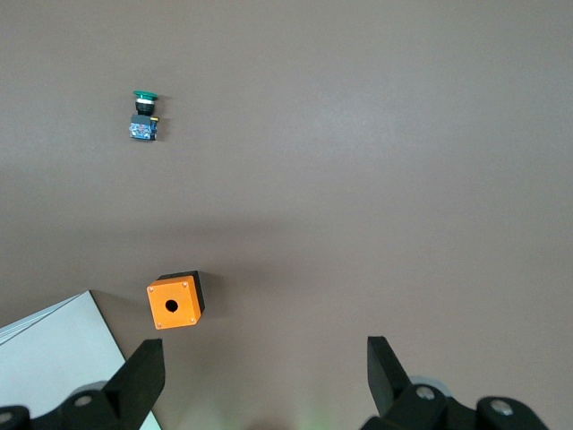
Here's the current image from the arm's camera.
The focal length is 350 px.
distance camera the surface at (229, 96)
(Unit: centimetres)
Approximately 59.4 cm.
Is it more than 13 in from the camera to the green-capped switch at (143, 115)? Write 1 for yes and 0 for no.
1
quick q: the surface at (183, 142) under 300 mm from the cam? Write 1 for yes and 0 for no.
0
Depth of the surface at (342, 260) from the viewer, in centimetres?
Roughly 63.6 cm.
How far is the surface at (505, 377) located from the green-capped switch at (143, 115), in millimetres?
Approximately 826 mm.
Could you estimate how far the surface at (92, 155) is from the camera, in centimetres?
I'd say 61.4 cm.
